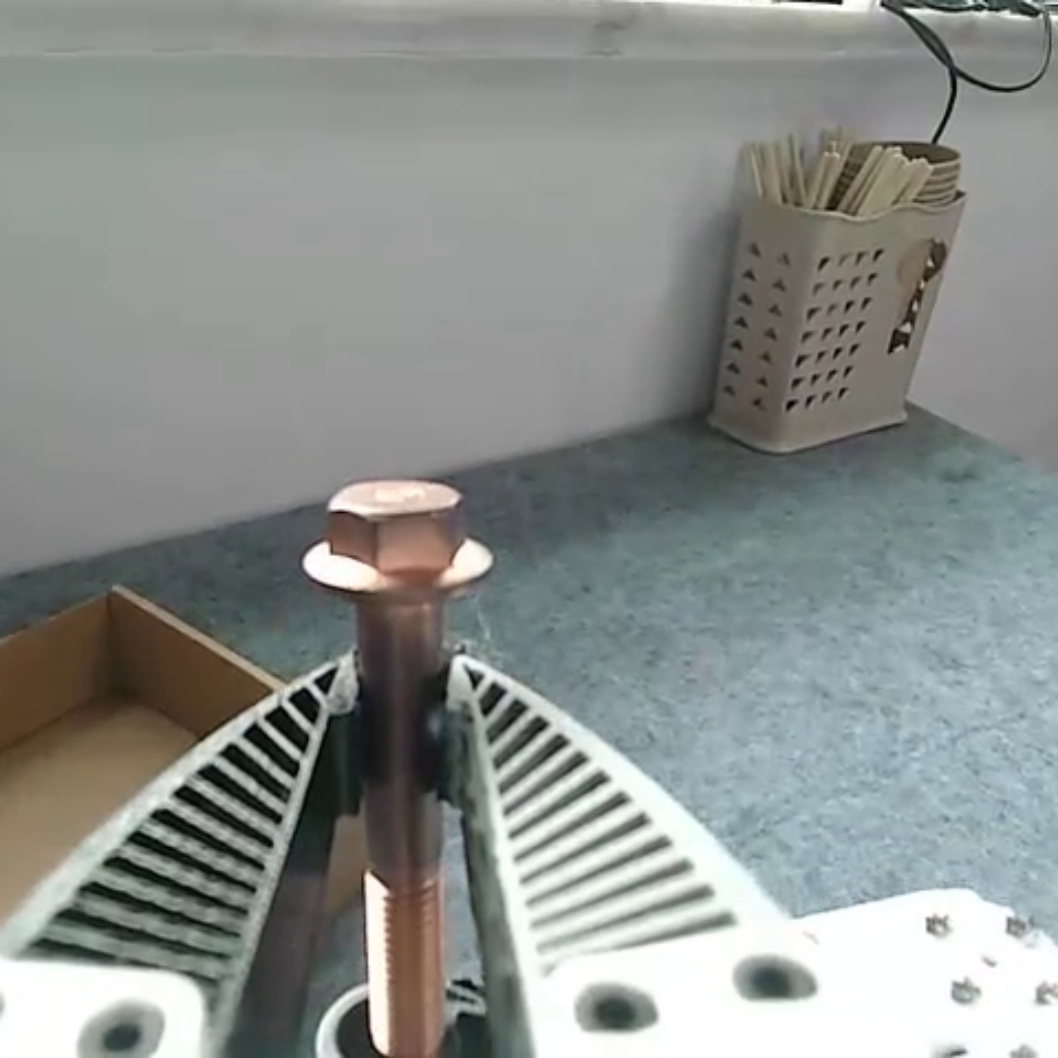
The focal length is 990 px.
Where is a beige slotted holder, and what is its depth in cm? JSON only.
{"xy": [832, 303], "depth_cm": 62.5}
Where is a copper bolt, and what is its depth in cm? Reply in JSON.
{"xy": [395, 556], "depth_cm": 11.2}
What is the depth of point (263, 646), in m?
0.460
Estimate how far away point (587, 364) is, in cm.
64.1
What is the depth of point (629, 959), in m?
0.077
